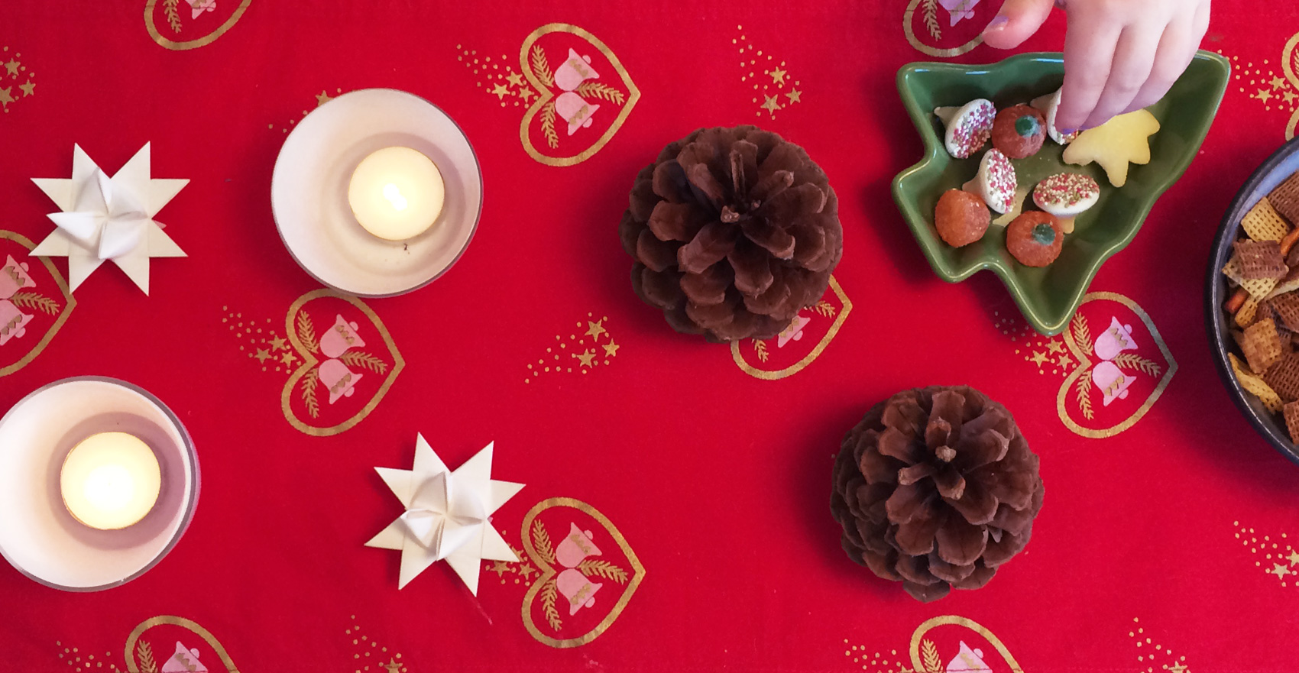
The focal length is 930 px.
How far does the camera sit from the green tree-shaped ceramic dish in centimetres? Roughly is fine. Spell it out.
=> thirty-seven centimetres
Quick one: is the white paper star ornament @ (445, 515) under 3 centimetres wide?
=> no
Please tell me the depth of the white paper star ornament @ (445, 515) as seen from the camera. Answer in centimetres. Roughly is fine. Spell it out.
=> thirty-six centimetres
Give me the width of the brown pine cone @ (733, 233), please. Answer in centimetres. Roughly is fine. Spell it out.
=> eight centimetres
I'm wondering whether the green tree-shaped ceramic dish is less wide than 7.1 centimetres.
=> no
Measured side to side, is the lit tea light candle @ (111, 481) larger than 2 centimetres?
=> yes
